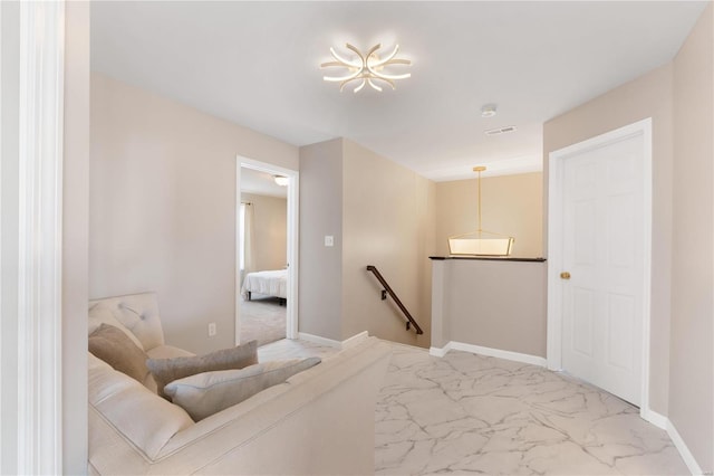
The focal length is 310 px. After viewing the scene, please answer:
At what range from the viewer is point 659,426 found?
1.99m

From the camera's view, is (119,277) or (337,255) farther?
(337,255)

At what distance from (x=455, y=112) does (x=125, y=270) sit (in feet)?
10.3

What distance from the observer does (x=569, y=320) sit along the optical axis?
2.84m

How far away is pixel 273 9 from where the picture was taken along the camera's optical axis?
1.62m

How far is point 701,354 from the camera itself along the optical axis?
1605mm

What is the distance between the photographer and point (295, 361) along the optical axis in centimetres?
109

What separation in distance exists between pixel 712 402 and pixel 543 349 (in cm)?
150

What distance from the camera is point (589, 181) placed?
269 cm

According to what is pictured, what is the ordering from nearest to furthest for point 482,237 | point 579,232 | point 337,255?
point 579,232 < point 337,255 < point 482,237

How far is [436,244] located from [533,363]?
3.52 metres

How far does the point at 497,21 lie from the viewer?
1697mm

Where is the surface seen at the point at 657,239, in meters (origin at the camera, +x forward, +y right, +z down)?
(2.06, 2.03, 0.01)

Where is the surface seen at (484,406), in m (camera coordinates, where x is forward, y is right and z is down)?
(2.24, 0.94, 1.23)

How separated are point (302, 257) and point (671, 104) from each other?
3476mm

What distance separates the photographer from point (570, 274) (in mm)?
2840

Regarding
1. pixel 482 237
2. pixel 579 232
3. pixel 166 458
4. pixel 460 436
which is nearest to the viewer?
pixel 166 458

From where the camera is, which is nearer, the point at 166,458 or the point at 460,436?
the point at 166,458

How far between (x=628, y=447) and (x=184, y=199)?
3.64m

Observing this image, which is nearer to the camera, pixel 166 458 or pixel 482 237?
pixel 166 458

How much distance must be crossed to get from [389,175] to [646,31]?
3.07 metres

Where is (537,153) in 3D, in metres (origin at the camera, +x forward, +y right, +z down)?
(4.22, 2.49, -1.17)

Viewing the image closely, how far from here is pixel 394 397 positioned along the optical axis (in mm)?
2377
